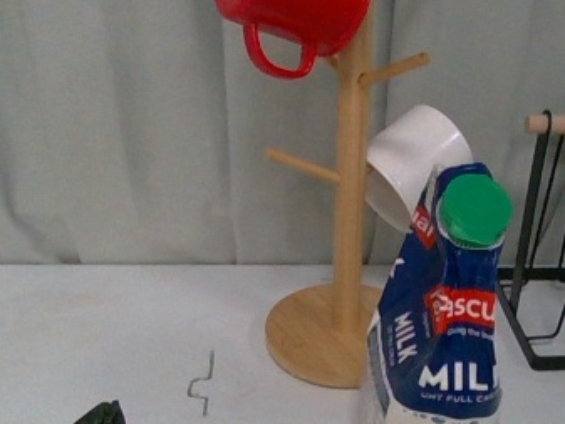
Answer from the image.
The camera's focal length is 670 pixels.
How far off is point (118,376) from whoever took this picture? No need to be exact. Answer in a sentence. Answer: Looking through the camera, point (118,376) is about 50 cm away.
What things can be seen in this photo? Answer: Red mug, white mug, wooden mug stand, milk bottle, black wire rack, curtain, white table
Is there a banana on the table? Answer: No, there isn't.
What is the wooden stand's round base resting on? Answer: The white tabletop
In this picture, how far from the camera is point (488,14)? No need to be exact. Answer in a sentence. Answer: Point (488,14) has a depth from the camera of 49 cm.
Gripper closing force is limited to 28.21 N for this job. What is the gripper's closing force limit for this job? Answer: 28.21 N
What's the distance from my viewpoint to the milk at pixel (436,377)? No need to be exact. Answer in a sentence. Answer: In camera coordinates, the milk at pixel (436,377) has a depth of 29 cm.
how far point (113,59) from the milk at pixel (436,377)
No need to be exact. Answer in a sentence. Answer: The distance separating point (113,59) and the milk at pixel (436,377) is roughly 35 cm.
